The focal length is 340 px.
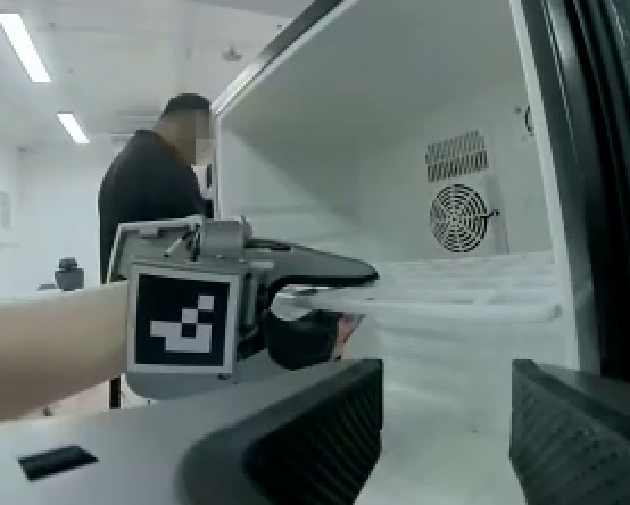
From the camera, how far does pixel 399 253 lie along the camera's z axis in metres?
0.44

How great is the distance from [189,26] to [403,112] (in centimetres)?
335.2

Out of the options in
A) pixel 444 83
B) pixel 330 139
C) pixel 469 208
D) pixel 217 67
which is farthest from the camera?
pixel 217 67

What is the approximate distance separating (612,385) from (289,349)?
19.6 cm

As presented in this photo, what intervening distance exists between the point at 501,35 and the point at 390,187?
26.3 centimetres

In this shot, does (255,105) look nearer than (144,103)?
Yes

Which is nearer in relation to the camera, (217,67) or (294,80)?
(294,80)

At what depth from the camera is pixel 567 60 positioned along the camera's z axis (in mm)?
60

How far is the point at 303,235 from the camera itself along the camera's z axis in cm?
45.0

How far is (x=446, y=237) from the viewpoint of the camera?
372 mm

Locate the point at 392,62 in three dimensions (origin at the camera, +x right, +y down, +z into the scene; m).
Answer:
(0.055, -0.154, 0.250)

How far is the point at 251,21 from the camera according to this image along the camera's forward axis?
9.216ft

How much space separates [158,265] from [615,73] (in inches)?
7.35

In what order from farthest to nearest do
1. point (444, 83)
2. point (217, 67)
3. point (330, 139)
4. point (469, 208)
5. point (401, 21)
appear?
1. point (217, 67)
2. point (330, 139)
3. point (469, 208)
4. point (444, 83)
5. point (401, 21)

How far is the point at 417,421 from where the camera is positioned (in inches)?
15.93

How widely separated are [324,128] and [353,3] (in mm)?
206

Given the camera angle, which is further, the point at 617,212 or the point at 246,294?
the point at 246,294

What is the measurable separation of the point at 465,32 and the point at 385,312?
0.20 meters

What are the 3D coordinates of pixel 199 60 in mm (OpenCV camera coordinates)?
(-1299, -1877, 3356)

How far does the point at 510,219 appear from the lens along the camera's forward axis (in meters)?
0.30

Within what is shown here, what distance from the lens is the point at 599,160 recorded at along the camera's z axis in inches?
2.30

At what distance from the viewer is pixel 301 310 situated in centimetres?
26.5

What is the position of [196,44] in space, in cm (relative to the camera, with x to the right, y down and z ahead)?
(-126.3, -191.1, 310.9)
